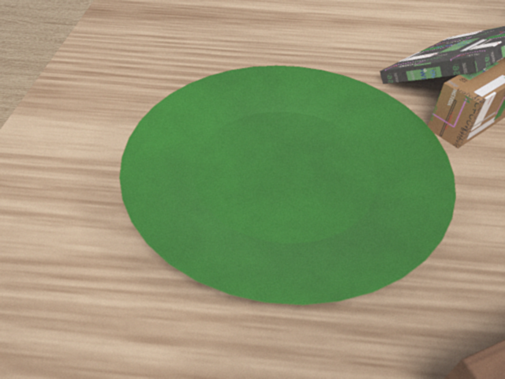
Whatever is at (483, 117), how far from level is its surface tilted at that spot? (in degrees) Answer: 90
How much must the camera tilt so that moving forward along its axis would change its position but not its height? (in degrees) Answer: 48
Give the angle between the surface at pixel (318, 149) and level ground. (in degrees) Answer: 0
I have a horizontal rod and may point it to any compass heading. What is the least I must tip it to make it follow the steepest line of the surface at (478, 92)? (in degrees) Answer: 0
